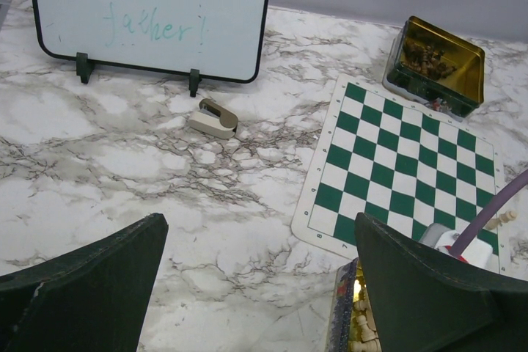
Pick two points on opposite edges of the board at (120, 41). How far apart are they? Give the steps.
Real size ≈ 29.9 cm
Endpoints: (39, 41), (262, 41)
Size in the image = 262 − 39 = 223 px
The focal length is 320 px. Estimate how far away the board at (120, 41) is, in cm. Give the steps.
Distance = focal length × real size / size in the image = 320 × 29.9 / 223 = 42.9 cm
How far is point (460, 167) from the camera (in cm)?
54.0
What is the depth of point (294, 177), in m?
0.456
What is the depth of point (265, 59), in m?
0.552
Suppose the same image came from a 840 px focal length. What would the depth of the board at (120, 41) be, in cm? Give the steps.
Distance = focal length × real size / size in the image = 840 × 29.9 / 223 = 112.6 cm
